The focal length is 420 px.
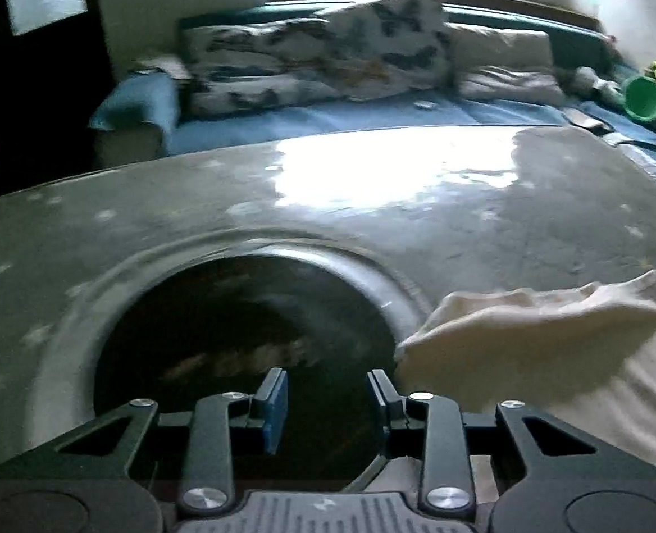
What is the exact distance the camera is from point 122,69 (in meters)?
1.69

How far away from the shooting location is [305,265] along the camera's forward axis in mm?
362

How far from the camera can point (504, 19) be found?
5.760 ft

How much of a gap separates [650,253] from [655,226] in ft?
0.25

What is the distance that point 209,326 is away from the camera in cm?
31.2

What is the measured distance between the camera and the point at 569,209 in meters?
0.43

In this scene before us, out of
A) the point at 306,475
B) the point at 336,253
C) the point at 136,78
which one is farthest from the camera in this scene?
the point at 136,78

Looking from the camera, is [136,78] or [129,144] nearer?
[129,144]

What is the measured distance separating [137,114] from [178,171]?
80.4 cm

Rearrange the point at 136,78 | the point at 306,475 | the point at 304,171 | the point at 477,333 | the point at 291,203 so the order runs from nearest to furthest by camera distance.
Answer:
the point at 306,475, the point at 477,333, the point at 291,203, the point at 304,171, the point at 136,78

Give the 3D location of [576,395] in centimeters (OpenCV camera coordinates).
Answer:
(17.2, 8.8, 24.2)

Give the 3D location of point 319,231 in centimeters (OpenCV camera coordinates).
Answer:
(-0.8, -3.3, 39.6)

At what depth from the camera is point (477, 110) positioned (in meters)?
1.54

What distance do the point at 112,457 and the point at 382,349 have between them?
0.792ft

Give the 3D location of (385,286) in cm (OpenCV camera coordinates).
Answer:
(4.7, 1.7, 34.2)

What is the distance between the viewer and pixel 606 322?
0.894 ft

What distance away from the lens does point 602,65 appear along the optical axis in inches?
74.00

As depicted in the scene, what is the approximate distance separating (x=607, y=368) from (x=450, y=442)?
254 millimetres

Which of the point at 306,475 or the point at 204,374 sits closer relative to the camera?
the point at 306,475

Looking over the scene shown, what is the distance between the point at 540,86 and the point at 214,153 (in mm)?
1764

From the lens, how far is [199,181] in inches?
18.75

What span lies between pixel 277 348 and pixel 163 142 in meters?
1.09

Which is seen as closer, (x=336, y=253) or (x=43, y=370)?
(x=43, y=370)
